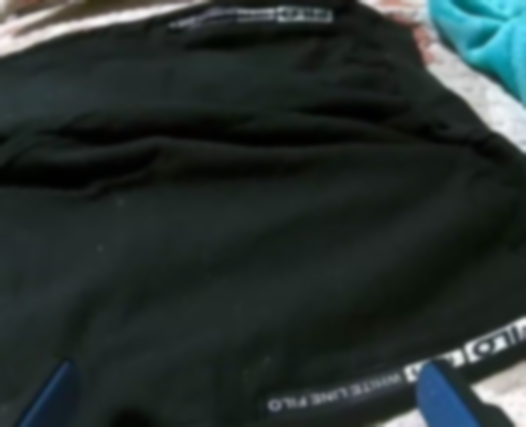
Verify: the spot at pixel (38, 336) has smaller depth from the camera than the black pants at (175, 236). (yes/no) yes
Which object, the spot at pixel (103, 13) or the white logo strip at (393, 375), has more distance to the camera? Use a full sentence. Of the spot at pixel (103, 13) and the white logo strip at (393, 375), the one with the larger depth is the spot at pixel (103, 13).
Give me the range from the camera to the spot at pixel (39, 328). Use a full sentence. Relative to the camera, the spot at pixel (39, 328) sits at a depth of 0.151 m.
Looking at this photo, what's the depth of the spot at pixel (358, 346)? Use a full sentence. The photo places the spot at pixel (358, 346) at a depth of 0.152 m.
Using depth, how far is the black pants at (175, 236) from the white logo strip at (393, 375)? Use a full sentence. From the black pants at (175, 236) to the white logo strip at (393, 375) it is 0.113 m.
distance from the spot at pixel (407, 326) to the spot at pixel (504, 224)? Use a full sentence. The vector from the spot at pixel (407, 326) to the spot at pixel (504, 224) has a length of 0.079 m.
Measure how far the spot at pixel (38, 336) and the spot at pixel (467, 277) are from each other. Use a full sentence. The distance separating the spot at pixel (38, 336) and the spot at pixel (467, 277) is roughly 0.194 m.
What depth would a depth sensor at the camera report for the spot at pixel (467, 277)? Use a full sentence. From where the picture was taken, the spot at pixel (467, 277) is about 0.169 m away.
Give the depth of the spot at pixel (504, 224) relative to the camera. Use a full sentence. Measured from the camera, the spot at pixel (504, 224) is 0.181 m away.
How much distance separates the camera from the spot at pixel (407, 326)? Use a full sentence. Relative to the camera, the spot at pixel (407, 326) sits at a depth of 0.158 m.
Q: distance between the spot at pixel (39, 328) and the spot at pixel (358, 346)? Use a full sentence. The vector from the spot at pixel (39, 328) to the spot at pixel (358, 346) has a length of 0.135 m.
